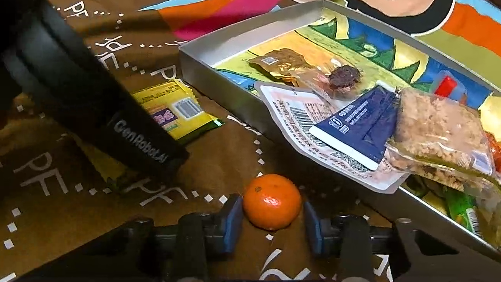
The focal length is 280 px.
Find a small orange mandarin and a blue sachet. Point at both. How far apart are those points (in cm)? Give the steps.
Small orange mandarin: at (272, 201), depth ≈ 13.3 cm
Blue sachet: at (361, 124), depth ≈ 18.5 cm
Difference across the image ≈ 7.2 cm
Depth difference = 18.5 − 13.3 = 5.2 cm
Total distance = √(difference across the image² + depth difference²) = √(7.2² + 5.2²) = 8.9 cm
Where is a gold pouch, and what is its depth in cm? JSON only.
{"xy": [283, 61], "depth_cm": 28.4}
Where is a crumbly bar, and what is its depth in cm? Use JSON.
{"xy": [438, 131], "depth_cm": 17.4}
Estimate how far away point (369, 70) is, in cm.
31.5
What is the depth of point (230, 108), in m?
0.23
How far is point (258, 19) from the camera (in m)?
0.31
